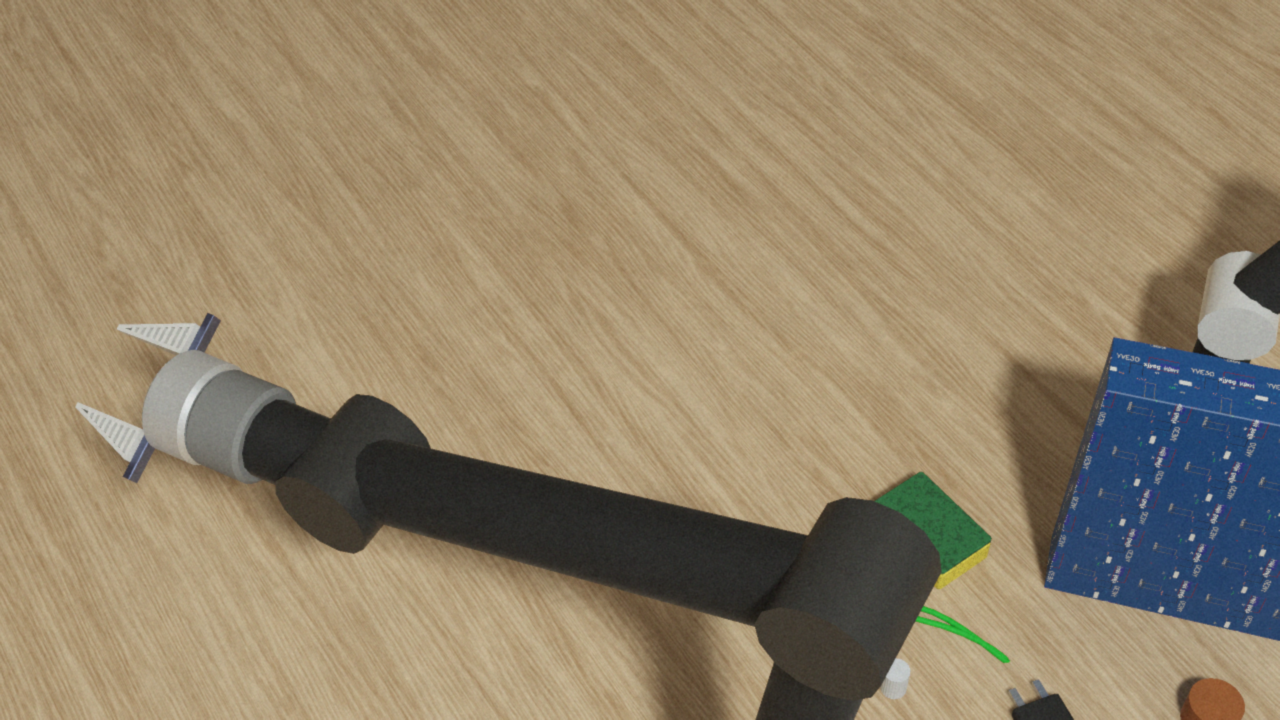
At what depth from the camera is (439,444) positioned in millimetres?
1524

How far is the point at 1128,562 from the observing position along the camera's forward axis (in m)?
1.348

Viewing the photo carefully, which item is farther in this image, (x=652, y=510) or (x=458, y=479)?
(x=458, y=479)

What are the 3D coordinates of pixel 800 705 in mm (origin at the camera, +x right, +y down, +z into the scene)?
(88, 188, 880)

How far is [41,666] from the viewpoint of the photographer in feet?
4.520

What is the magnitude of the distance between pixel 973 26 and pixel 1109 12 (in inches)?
6.55

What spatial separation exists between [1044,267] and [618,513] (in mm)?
892

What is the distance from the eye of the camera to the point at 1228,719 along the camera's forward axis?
50.80 inches

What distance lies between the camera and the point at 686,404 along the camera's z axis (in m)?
1.550

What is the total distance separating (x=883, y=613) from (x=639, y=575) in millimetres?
147

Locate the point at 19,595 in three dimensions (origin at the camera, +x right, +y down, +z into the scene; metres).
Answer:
(-0.548, 0.208, 1.424)

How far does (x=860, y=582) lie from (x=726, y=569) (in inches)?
3.12

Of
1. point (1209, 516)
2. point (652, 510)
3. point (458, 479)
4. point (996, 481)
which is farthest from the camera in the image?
point (996, 481)

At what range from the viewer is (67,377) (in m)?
1.587

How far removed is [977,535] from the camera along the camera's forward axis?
1.409 m

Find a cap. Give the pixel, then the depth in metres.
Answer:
(896, 680), 1.321 metres

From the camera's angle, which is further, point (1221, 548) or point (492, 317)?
point (492, 317)

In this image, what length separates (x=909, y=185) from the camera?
5.708ft
